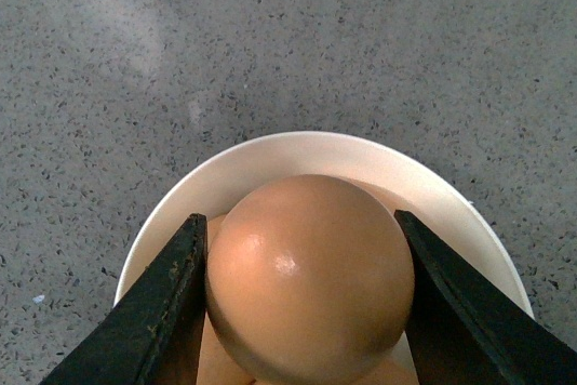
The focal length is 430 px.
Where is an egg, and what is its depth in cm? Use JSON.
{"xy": [310, 277], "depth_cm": 7.2}
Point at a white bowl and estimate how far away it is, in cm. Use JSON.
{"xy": [401, 182], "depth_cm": 14.2}
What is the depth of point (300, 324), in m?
0.071
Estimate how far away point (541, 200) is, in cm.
18.4
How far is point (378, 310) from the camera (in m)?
0.072
